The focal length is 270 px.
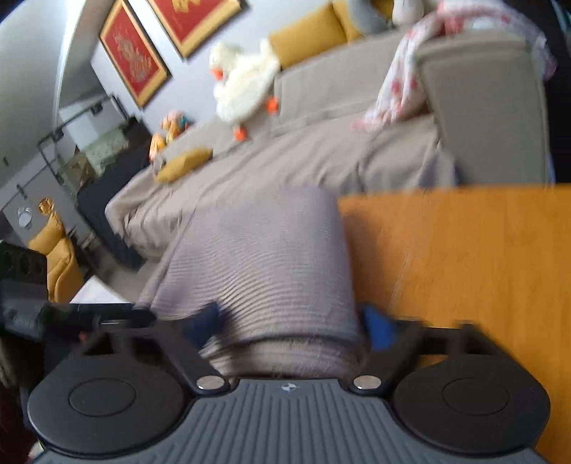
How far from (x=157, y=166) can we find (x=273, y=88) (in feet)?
4.406

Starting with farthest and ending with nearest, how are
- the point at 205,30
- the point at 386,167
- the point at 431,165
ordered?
the point at 205,30 > the point at 386,167 > the point at 431,165

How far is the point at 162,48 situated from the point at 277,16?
1018mm

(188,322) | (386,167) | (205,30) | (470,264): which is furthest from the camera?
(205,30)

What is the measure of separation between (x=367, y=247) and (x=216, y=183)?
0.920 meters

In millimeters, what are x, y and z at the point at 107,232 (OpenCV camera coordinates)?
(-1548, -86, 1892)

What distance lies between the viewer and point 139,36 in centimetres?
138.7

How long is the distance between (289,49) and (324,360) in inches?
54.23

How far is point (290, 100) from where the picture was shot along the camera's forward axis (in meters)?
1.126

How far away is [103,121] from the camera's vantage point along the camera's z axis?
6.718 ft

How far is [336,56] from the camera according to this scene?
2.949 ft

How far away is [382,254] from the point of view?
21.0 cm

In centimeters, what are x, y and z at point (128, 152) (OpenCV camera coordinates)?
(-151.8, -85.2, 208.2)

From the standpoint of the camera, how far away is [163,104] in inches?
72.82

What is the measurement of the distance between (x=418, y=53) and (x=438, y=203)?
0.331m

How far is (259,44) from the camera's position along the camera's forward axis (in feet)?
3.868

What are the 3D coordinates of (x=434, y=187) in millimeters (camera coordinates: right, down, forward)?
(284, -108, 462)

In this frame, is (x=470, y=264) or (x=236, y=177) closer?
(x=470, y=264)

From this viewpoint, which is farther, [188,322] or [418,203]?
[418,203]

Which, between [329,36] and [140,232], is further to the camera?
[140,232]

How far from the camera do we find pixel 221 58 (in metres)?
1.252

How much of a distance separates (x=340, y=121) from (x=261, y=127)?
57.9cm

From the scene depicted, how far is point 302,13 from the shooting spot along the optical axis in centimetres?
95.3
